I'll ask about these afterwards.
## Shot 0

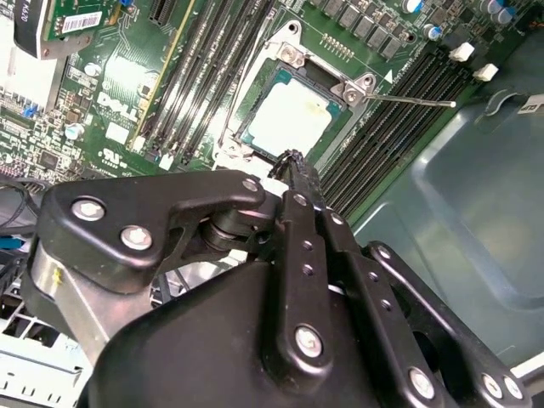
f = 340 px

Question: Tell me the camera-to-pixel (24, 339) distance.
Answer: I'd estimate 231 mm.

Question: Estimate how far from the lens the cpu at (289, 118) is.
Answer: Depth: 214 mm.

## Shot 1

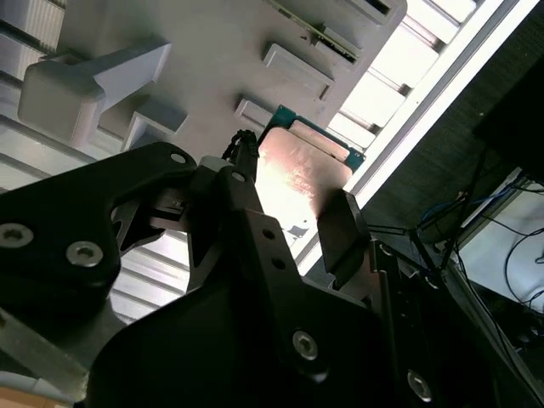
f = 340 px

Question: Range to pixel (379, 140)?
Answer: The camera is 303 mm from pixel (379, 140).

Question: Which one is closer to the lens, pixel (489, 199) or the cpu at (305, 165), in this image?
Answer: Looks like the cpu at (305, 165).

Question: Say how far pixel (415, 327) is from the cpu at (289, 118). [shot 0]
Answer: Looks like 145 mm.

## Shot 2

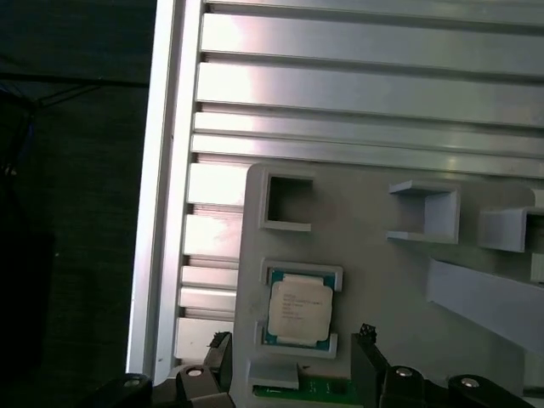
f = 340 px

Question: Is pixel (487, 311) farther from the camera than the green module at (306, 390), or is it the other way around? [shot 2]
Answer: The green module at (306, 390), I'd say.

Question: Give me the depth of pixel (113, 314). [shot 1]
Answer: The depth is 69 mm.

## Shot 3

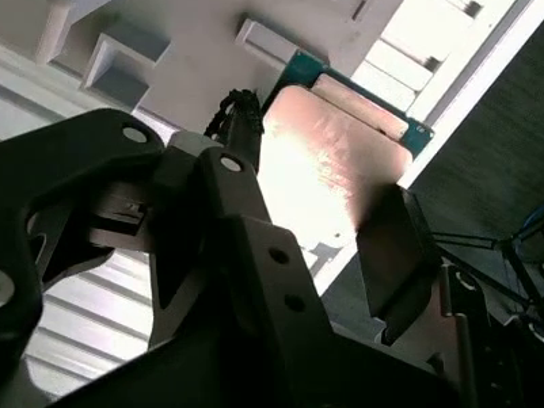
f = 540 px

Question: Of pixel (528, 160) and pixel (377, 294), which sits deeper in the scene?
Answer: That would be pixel (528, 160).

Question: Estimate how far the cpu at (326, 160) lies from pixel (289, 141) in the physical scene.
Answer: Close to 12 mm.

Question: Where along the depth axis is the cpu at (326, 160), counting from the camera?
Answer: That's 149 mm.

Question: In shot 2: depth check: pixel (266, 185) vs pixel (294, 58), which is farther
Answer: Pixel (294, 58), it's more distant.

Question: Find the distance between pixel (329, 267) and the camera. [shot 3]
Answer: Approximately 422 mm.

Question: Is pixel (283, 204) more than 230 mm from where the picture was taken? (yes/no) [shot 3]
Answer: No

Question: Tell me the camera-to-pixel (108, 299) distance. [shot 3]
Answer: The depth is 450 mm.

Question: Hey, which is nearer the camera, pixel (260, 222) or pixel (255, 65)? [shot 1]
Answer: Pixel (260, 222) is nearer.

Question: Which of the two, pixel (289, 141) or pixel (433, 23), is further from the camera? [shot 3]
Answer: It would be pixel (433, 23).

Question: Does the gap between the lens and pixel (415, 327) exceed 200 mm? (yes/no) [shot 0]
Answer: No

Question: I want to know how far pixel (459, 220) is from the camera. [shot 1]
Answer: Approximately 1104 mm.

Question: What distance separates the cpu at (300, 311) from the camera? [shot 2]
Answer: Around 234 mm.

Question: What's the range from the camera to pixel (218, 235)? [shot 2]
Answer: Around 260 mm.

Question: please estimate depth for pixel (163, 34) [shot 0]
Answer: I'd estimate 195 mm.

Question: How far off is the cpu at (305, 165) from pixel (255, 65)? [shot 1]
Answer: About 153 mm, straight-line.

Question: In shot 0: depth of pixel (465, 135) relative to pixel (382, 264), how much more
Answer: Pixel (465, 135) is 96 mm farther back.

